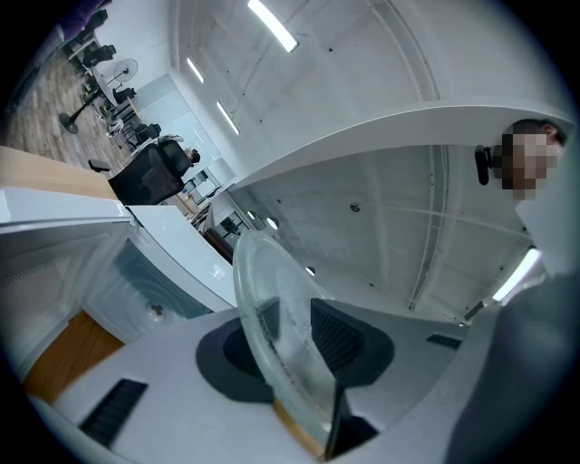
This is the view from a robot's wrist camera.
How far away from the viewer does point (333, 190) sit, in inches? approx. 97.6 inches
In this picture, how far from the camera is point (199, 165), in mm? approx. 3667 millimeters
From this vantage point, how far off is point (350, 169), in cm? approx. 195.9 centimeters
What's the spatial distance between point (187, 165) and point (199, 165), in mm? approx. 3787 millimeters
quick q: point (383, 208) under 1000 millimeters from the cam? no
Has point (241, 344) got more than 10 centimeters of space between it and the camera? no
